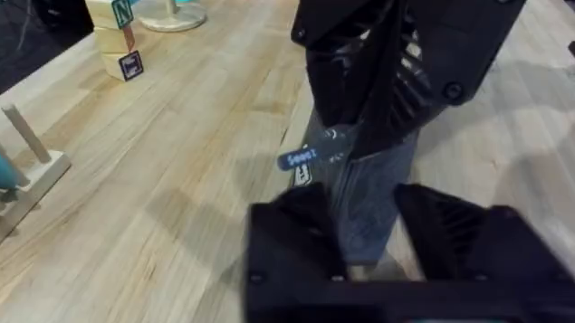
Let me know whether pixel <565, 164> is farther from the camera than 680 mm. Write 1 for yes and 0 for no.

0

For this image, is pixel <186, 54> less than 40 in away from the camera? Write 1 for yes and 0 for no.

1

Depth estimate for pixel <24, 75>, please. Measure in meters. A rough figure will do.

1.67 m

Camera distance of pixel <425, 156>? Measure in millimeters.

329 mm

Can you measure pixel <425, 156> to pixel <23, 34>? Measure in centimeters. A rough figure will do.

250 cm

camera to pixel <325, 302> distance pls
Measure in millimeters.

105 mm

